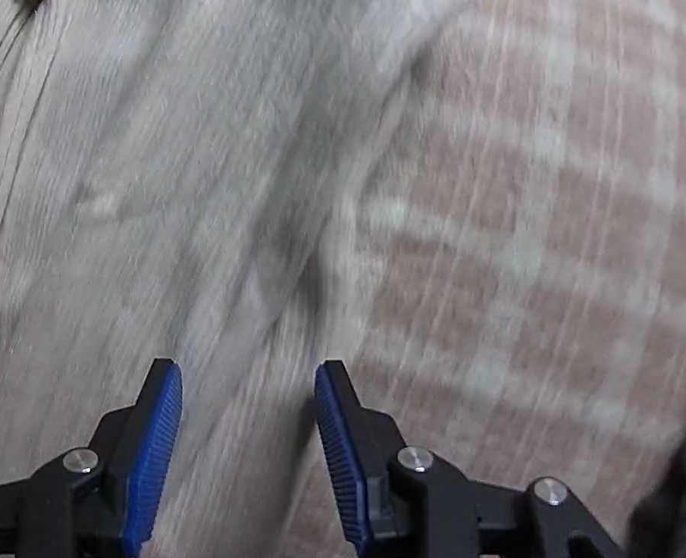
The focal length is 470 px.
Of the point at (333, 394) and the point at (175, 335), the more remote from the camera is the point at (175, 335).
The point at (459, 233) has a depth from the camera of 145 millimeters.
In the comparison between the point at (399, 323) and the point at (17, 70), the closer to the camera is the point at (399, 323).
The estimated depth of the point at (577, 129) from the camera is 141 millimeters.
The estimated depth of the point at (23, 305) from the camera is 162 millimeters.
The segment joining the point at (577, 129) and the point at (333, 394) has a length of 118 millimeters.
